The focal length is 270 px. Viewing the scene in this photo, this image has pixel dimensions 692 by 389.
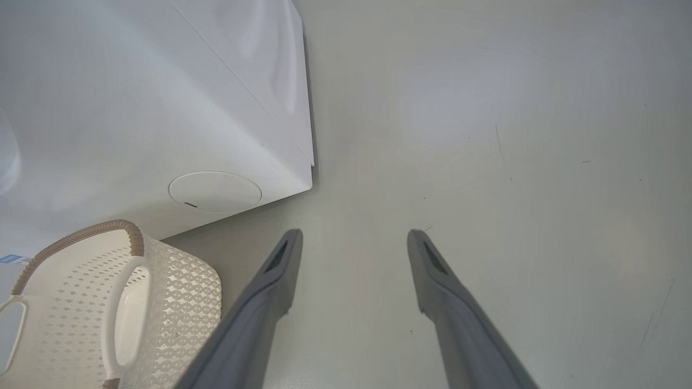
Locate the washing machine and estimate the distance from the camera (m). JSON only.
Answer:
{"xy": [135, 108], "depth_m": 0.200}

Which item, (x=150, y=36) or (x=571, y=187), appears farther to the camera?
(x=571, y=187)

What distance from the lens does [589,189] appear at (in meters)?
0.244

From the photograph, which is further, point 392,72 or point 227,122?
point 392,72

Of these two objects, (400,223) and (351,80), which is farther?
(351,80)

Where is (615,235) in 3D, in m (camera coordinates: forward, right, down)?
(0.223, 0.236, 0.038)

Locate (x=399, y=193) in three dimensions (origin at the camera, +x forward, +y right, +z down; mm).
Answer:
(321, 64, 2)

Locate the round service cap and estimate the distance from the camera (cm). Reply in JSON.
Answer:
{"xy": [215, 191], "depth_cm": 32.2}

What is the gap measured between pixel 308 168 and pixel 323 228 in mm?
80

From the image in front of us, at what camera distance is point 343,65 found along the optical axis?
0.448m

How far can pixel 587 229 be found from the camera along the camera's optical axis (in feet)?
0.765

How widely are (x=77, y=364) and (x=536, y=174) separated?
0.649 m

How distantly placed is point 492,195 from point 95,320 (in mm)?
599

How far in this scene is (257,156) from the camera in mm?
275

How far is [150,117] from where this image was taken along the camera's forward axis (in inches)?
8.23

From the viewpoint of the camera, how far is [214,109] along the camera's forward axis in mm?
213

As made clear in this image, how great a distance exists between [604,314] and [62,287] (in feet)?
2.138

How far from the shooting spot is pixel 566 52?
0.997 feet

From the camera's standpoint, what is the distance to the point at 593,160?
0.252 metres
